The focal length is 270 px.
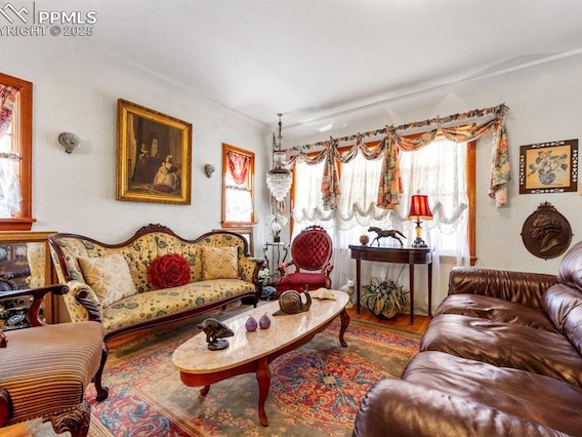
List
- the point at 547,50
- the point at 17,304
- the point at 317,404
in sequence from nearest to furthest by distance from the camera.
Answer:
the point at 317,404 < the point at 17,304 < the point at 547,50

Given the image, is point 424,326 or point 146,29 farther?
point 424,326

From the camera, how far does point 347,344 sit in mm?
2468

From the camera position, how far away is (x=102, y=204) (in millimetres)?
2788

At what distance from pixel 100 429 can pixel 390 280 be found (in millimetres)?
3098

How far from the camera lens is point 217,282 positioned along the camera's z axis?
3075mm

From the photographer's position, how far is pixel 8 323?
2087 millimetres

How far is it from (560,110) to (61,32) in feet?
15.4

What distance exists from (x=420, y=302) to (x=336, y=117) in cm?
280

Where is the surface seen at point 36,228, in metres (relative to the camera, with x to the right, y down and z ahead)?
(-2.13, 0.08, 2.34)

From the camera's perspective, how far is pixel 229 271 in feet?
10.8

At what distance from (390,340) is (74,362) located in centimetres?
238

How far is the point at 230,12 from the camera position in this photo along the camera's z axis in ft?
7.09

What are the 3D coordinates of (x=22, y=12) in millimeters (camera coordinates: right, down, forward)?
(-2109, -1614, 2198)

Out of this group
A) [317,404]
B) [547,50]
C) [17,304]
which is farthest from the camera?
[547,50]

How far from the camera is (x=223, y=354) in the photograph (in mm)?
1488

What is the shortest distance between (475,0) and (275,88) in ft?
6.81

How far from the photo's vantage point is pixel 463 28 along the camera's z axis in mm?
2269

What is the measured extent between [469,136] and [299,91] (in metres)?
2.04

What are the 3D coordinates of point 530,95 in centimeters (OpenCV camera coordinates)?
(248, -127, 278)

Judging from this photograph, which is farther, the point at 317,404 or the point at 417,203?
the point at 417,203

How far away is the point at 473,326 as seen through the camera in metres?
1.58

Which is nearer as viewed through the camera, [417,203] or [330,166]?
[417,203]
